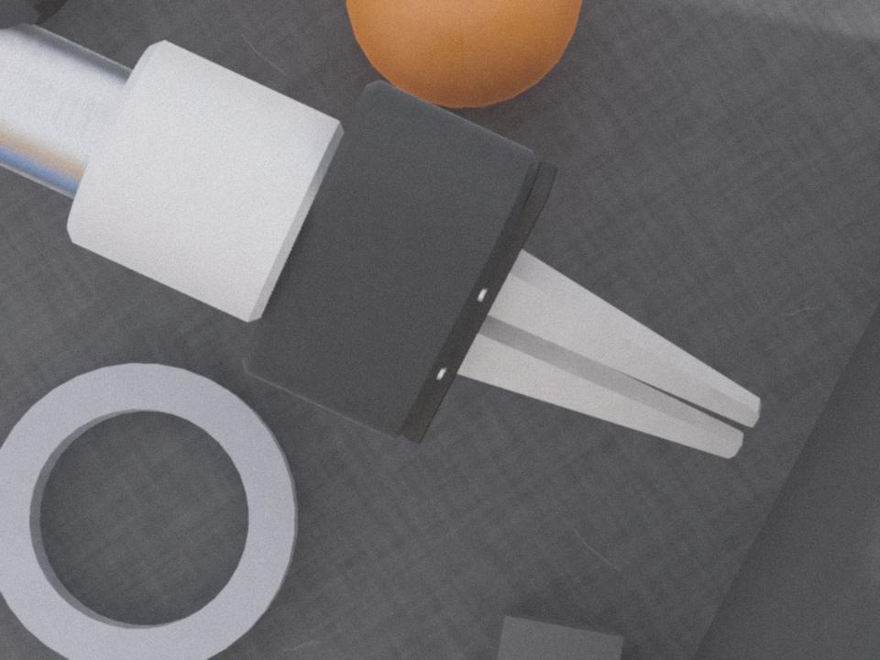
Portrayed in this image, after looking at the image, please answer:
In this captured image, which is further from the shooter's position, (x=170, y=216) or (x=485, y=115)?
(x=485, y=115)

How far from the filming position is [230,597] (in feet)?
2.821

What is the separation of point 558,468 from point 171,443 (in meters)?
0.138

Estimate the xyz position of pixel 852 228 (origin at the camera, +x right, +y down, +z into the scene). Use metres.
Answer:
(0.148, -0.036, 0.893)

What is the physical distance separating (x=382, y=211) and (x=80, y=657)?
0.691 ft

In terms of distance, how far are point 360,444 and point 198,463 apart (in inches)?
2.29

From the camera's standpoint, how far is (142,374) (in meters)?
0.864

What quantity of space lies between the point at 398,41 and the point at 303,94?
0.072m

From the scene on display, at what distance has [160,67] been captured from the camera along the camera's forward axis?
0.764 metres

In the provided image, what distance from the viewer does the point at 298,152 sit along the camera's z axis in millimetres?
761

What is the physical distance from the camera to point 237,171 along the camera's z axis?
2.478ft

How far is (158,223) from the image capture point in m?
0.759

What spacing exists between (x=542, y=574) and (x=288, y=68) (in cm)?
20.3

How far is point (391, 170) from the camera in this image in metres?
0.749

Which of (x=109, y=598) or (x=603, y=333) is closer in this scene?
(x=603, y=333)

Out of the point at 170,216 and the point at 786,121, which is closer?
the point at 170,216

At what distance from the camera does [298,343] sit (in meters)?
0.788

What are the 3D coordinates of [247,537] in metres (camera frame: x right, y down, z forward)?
(-0.066, 0.072, 0.861)

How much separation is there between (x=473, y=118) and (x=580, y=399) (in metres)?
0.141

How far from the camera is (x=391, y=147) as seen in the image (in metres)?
0.750

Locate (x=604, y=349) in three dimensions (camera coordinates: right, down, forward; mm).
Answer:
(52, 6, 787)
